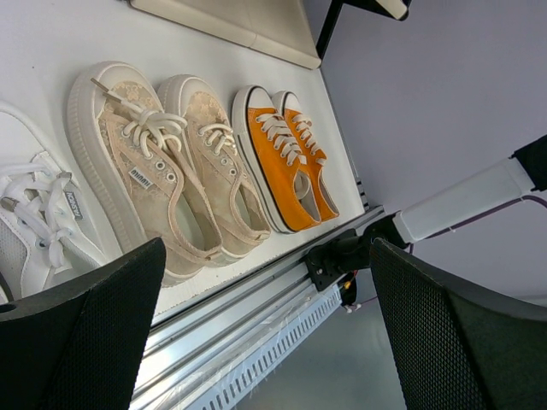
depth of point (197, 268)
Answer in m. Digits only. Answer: 0.340
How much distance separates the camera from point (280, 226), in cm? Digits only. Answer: 53.1
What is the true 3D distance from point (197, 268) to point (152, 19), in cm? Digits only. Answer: 35.6
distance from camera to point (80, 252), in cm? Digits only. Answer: 25.3
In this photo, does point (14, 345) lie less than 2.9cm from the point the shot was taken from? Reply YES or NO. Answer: NO
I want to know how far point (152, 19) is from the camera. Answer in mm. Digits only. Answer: 460
